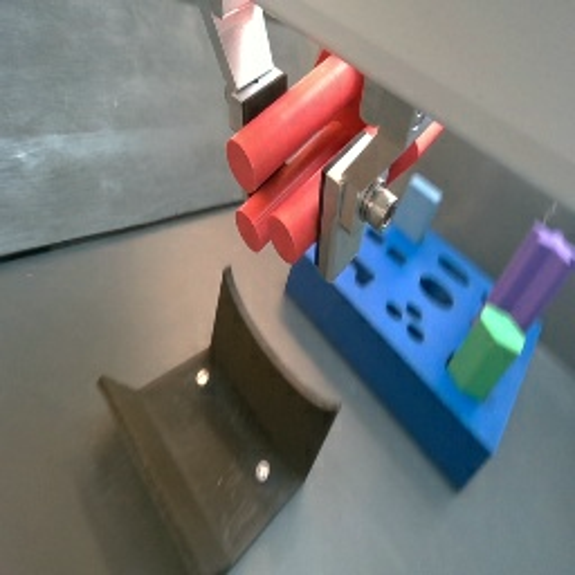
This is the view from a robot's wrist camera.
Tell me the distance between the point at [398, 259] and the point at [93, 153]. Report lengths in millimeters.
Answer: About 361 mm.
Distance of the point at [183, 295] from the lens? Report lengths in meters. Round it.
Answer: About 0.35 m.
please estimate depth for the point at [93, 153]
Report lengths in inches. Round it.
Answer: About 14 in.
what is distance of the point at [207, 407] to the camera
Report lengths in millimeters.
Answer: About 279 mm.
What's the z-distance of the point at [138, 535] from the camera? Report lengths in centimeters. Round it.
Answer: About 22 cm.
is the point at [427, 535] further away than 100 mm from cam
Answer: Yes.
